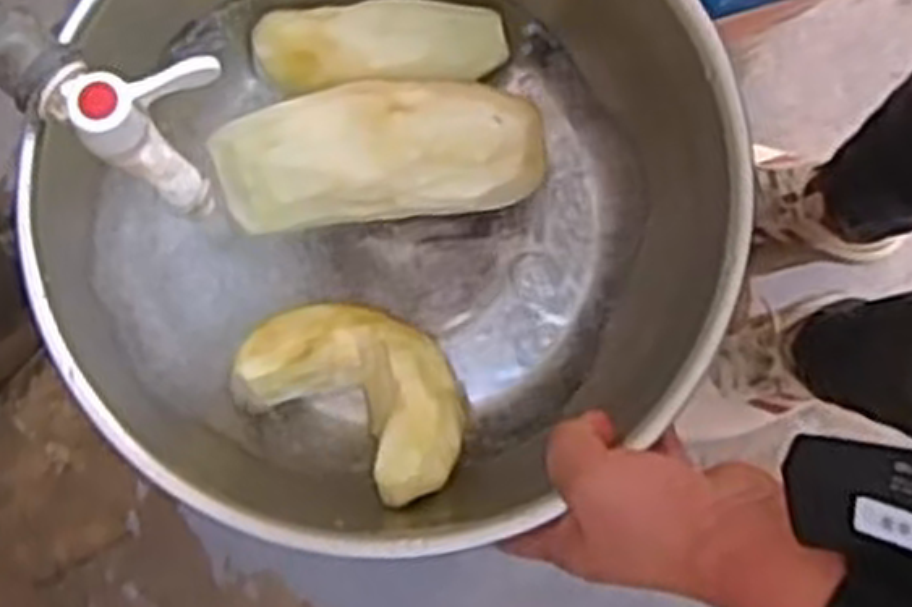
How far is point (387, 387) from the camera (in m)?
0.560
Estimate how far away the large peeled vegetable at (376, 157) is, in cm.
60.4
